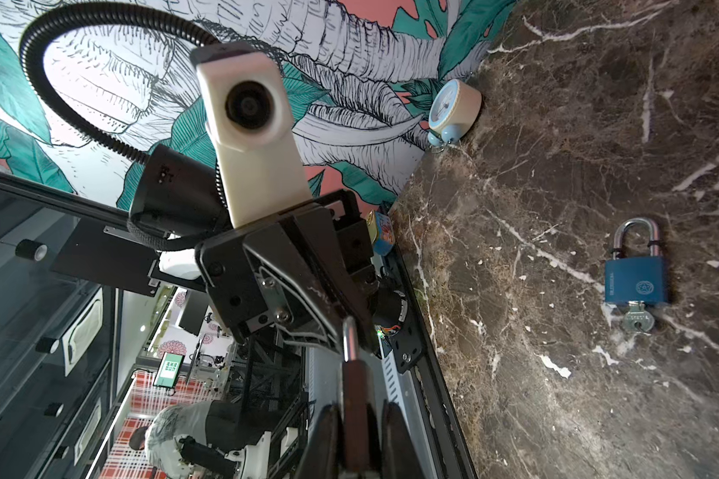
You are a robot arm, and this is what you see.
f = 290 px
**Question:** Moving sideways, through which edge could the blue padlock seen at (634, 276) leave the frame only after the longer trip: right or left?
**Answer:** left

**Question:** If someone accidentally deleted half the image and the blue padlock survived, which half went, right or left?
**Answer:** left

